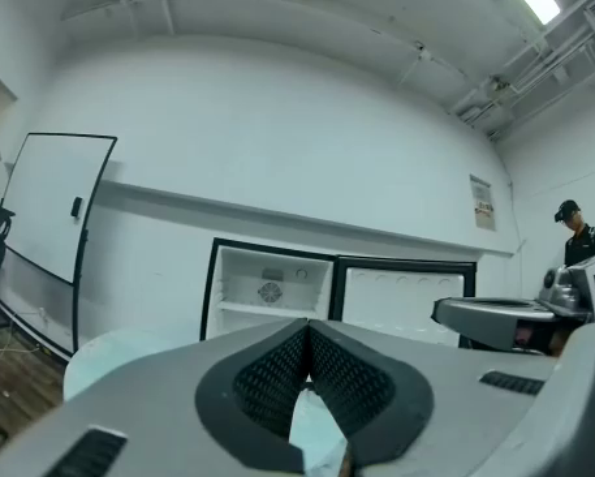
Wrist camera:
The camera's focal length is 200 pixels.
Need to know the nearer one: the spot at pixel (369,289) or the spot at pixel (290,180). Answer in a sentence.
Measured from the camera, the closer of the spot at pixel (369,289) and the spot at pixel (290,180) is the spot at pixel (369,289).

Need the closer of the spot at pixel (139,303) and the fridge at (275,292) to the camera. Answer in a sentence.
Checking the spot at pixel (139,303) against the fridge at (275,292), the one with less depth is the fridge at (275,292).

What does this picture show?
A wide-angle view past a gripper's dark, textured fingers toward an open mini fridge in a white-walled room.

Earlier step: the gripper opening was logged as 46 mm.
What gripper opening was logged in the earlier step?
46 mm

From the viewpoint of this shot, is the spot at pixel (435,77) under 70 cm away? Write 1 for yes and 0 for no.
0

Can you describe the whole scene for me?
A gripper with dark, textured fingers is in the foreground, and behind it a small fridge stands open against a white wall. A whiteboard with a dark frame is on the left, and a person in a dark cap and dark shirt is on the right. Pipes and a bright light are visible at the ceiling.

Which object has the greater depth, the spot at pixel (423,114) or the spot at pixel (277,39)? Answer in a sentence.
Between the spot at pixel (423,114) and the spot at pixel (277,39), the object deeper in the scene is the spot at pixel (423,114).

